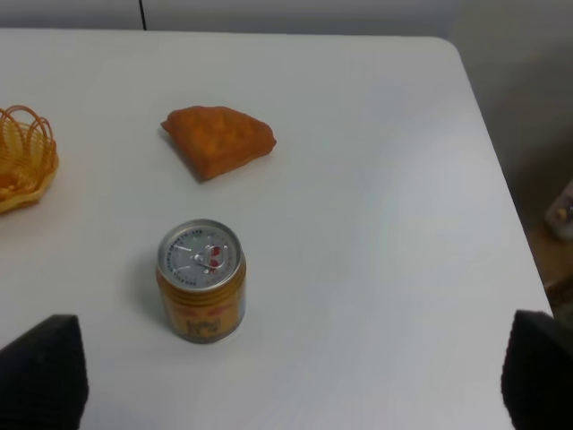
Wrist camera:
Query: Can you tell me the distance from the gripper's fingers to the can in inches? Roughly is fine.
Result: 10
